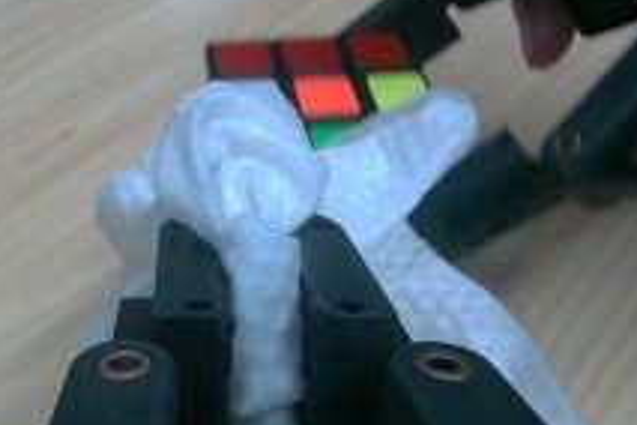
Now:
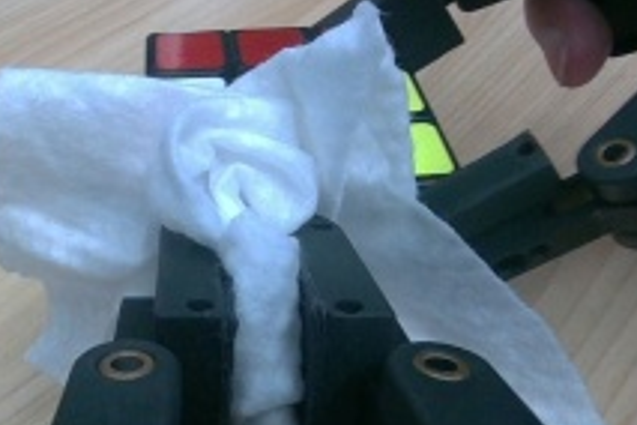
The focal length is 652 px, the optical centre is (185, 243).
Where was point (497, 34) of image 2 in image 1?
[490, 24]
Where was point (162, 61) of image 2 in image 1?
moved
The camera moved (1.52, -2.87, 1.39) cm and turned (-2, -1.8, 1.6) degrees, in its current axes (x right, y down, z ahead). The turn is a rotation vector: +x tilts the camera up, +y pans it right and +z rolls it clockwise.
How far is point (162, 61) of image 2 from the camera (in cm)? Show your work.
Match in image 1: it moved, so can't triangulate
Depth by eye ≈ 14.0 cm
